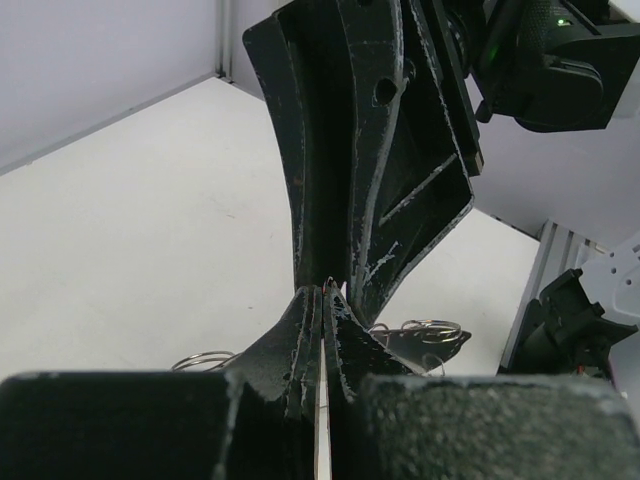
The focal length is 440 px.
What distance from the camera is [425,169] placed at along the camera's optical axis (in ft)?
0.582

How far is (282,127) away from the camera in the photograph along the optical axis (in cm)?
17.2

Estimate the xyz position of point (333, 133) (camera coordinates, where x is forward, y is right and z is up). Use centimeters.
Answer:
(16.1, 0.5, 3.9)

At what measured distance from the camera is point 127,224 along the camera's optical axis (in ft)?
1.958

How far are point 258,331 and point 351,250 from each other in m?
0.391

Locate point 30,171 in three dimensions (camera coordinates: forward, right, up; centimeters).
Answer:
(63.8, -42.4, 10.0)

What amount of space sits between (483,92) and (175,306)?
41.5 cm

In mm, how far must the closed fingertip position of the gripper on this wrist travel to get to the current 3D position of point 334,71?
82

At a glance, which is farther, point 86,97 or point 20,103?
point 86,97

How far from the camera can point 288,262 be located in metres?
0.597

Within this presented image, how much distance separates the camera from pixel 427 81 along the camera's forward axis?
165mm

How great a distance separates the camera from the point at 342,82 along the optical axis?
0.159 metres

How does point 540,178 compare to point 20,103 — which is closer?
point 20,103

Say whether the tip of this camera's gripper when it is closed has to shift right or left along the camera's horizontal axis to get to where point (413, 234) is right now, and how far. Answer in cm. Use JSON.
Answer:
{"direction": "right", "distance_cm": 3.6}

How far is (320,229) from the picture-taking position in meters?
0.159

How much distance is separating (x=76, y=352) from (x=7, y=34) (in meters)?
0.417

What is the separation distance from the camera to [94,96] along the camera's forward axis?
0.704 m

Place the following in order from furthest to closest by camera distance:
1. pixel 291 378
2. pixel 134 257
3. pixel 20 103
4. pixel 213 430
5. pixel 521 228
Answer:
pixel 521 228 > pixel 20 103 > pixel 134 257 > pixel 291 378 > pixel 213 430

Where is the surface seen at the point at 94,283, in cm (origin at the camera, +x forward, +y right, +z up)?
(52.5, -27.1, -5.2)

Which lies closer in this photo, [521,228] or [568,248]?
[568,248]

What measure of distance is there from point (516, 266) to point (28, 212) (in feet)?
2.295

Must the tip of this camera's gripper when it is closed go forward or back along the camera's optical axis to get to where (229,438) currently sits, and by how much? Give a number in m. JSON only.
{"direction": "back", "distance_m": 0.117}

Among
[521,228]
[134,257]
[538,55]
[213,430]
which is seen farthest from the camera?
[521,228]

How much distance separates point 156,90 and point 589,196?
770 mm

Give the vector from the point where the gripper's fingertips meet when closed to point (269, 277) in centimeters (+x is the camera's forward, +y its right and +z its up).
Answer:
(42.4, -6.7, -3.0)

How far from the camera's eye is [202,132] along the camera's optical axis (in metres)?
0.768

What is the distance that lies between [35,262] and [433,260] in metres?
0.524
